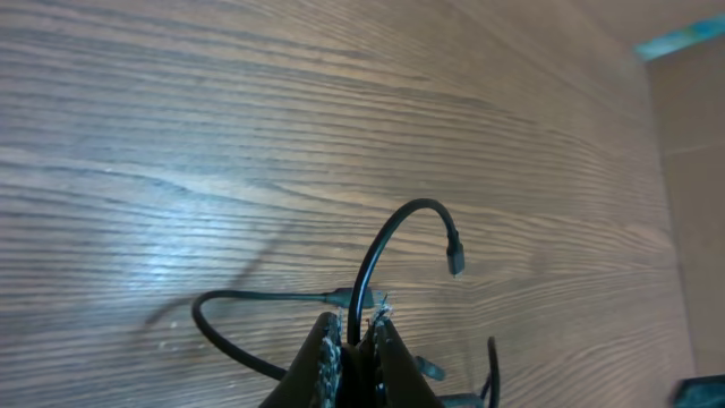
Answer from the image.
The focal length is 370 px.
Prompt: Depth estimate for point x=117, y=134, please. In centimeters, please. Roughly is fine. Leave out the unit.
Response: 19

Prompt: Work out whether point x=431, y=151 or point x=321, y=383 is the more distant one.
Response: point x=431, y=151

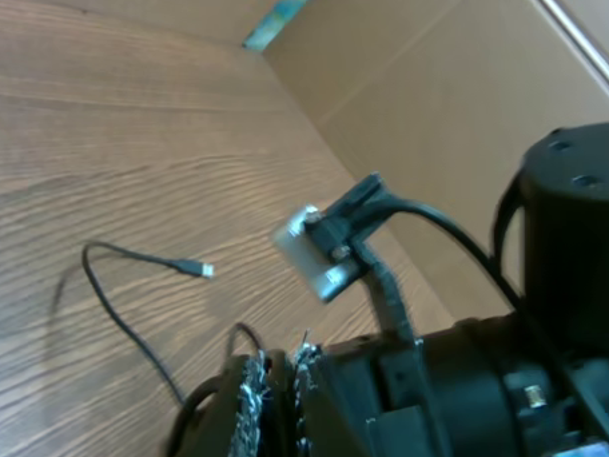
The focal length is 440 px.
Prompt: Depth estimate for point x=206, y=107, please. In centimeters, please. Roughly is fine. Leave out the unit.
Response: 66

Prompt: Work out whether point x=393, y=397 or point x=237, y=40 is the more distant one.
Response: point x=237, y=40

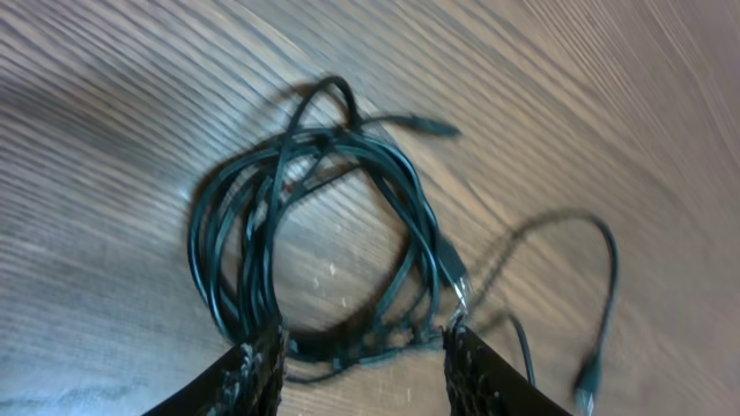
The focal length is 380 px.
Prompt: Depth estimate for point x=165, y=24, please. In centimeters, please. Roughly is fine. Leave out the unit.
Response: 15

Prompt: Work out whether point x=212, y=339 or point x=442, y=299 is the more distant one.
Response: point x=442, y=299

